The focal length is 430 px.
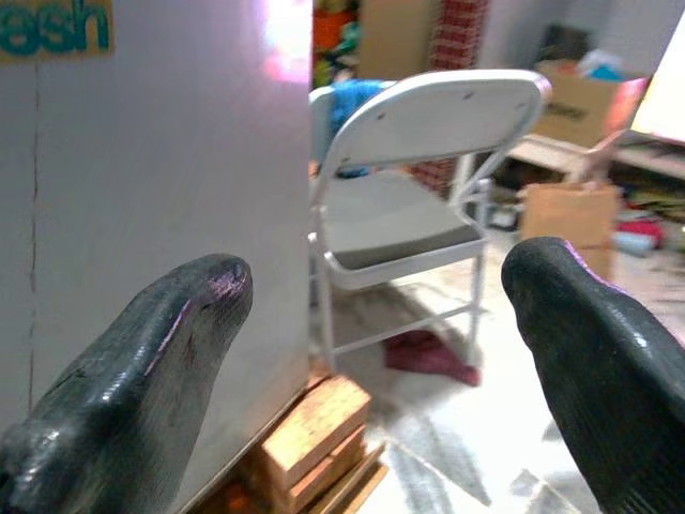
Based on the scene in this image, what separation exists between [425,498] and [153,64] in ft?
2.740

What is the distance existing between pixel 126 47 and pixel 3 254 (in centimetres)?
17.7

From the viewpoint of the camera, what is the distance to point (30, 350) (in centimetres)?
34.4

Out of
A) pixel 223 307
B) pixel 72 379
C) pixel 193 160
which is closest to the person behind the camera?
pixel 72 379

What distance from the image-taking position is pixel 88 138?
12.83 inches

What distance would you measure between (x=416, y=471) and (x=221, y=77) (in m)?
0.795

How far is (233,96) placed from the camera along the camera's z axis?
0.432 metres

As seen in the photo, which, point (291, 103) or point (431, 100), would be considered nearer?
point (291, 103)

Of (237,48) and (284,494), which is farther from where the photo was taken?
(284,494)

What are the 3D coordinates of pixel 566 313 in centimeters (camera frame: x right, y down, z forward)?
(4.0, 1.1, 7.7)

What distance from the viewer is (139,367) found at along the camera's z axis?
60 mm

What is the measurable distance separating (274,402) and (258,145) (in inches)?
16.57

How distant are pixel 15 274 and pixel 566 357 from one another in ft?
1.205

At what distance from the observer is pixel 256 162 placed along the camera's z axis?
19.26 inches

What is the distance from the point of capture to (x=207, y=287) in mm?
79

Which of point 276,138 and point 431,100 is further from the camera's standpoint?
point 431,100

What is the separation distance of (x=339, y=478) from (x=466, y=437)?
11.67 inches

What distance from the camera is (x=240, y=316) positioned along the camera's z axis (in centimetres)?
9.8

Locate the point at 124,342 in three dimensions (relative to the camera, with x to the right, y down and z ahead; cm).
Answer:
(-3.3, 1.3, 6.4)

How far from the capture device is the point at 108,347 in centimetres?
6.4

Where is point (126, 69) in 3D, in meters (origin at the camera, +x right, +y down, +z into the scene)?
(-0.167, -0.142, 0.333)

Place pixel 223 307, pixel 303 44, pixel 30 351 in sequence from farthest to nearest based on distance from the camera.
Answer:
pixel 303 44
pixel 30 351
pixel 223 307

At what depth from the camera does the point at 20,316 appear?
328 millimetres
